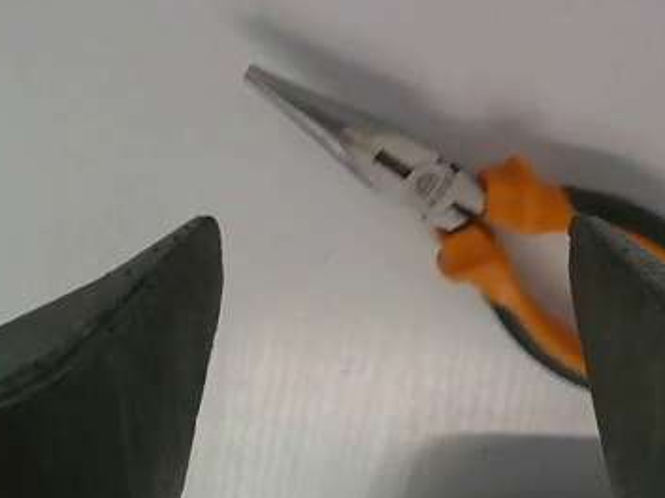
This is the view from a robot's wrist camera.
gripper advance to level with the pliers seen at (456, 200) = 4.0 cm
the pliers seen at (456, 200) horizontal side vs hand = right
